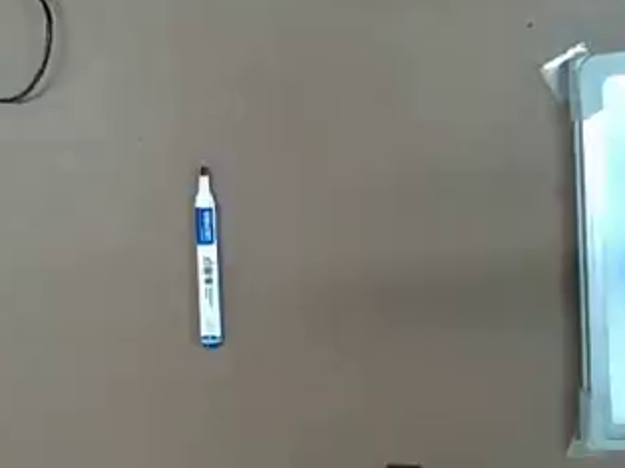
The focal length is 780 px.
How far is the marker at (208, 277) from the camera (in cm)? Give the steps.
Actual size ≈ 13.6 cm
Edges: (203, 168), (212, 347)
Size in the image = √((212 - 203)² + (347 - 168)²) = 179 px
Distance from the camera = focal length × actual size / size in the image = 780 × 13.6 / 179 = 59.3 cm
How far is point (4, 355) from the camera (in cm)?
61.0
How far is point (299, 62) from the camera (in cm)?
57.5
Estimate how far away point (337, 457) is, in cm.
60.2
